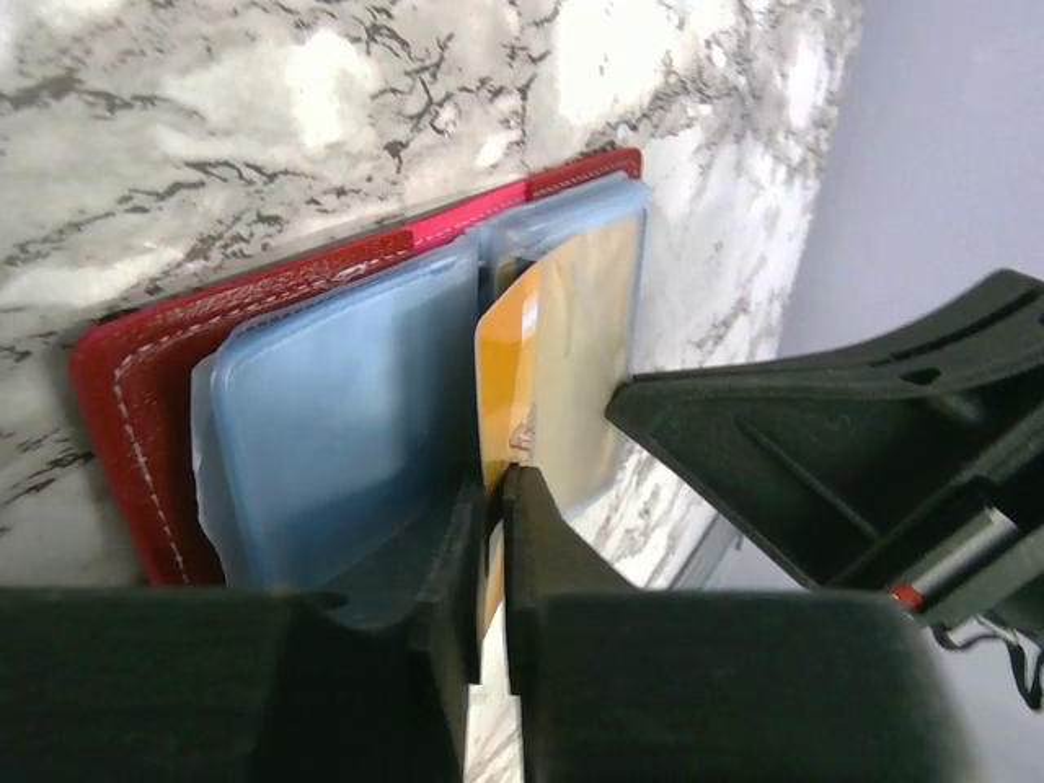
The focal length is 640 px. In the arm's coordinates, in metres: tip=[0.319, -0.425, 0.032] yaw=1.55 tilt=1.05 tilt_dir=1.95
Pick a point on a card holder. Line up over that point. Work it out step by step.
Card holder: pixel (132, 366)
Spot straight below the gripper: (441, 458)
Gap right in the picture ≈ -0.063 m
Gap up in the picture ≈ 0.055 m
Picture right, in the arm's axes = (cos(yaw), sin(yaw)) = (cos(1.55), sin(1.55)) = (0.021, 1.000)
Picture up, in the arm's axes = (-sin(yaw), cos(yaw)) = (-1.000, 0.021)
Move = gap right × picture right + gap up × picture up = -0.063 × (0.021, 1.000) + 0.055 × (-1.000, 0.021) = (-0.056, -0.062) m
Target = tip + move = (0.319, -0.425) + (-0.056, -0.062) = (0.263, -0.487) m
Distance to move = √((-0.056)² + (-0.062)²) = 0.084 m
Lined up before moving (within 0.02 m)? 0.084 ≥ 0.02, so no
